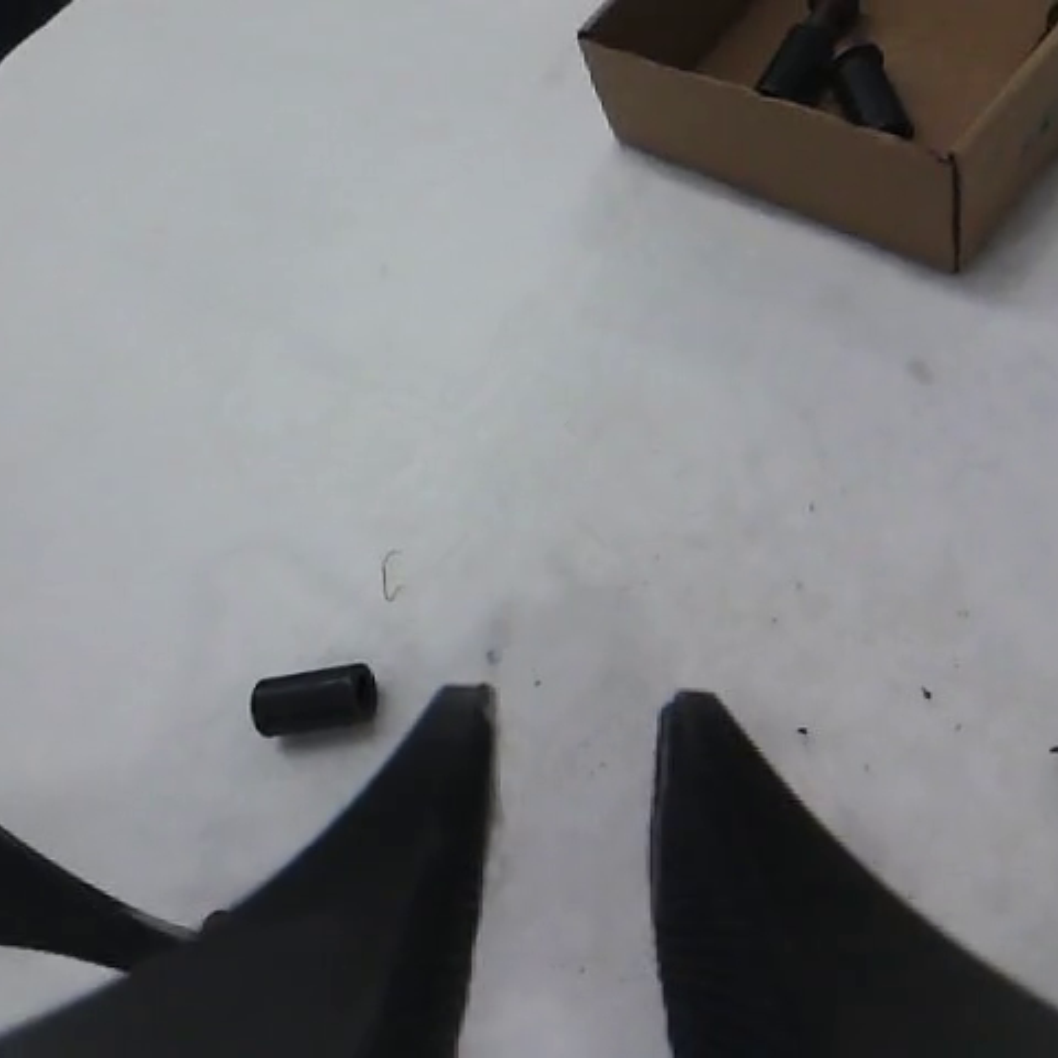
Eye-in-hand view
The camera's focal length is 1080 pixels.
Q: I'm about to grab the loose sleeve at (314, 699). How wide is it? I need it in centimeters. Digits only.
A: 1.9
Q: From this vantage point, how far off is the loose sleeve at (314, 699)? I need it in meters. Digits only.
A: 0.325
